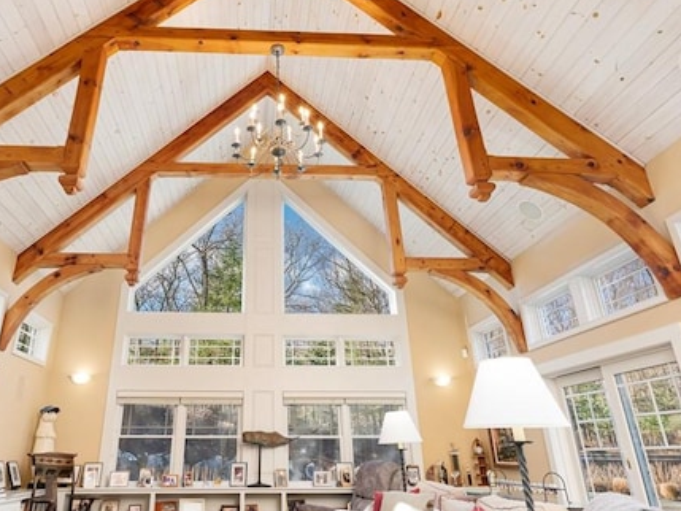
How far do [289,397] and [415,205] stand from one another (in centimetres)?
311

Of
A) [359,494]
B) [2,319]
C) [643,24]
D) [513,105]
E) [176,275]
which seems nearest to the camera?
[643,24]

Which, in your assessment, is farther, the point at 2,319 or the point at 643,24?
the point at 2,319

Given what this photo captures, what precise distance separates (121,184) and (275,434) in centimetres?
379

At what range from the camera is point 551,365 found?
18.2 feet

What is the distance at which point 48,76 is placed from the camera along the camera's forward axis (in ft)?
11.6

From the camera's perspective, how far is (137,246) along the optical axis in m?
5.47

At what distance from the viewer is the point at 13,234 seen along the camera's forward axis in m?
4.88

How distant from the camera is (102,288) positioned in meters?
6.69

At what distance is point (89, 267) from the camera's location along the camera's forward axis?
17.7ft

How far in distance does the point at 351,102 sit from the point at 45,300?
4770 mm

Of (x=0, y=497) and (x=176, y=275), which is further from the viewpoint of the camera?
(x=176, y=275)

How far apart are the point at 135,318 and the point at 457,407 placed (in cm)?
473

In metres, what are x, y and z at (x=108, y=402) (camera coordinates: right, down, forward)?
(-3.11, 1.97, 6.14)

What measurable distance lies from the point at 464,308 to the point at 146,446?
4.97m

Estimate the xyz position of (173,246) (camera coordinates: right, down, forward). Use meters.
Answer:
(-2.54, -0.13, 7.02)

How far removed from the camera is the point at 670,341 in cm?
407

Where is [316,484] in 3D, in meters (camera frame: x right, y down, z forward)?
(-0.34, 2.95, 6.31)

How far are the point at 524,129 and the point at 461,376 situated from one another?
12.7 ft

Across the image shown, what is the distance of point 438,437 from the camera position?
693cm

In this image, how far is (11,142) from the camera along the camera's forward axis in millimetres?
4092

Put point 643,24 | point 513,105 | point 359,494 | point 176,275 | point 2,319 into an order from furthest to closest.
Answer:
point 176,275, point 359,494, point 2,319, point 513,105, point 643,24

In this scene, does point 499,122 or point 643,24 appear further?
point 499,122
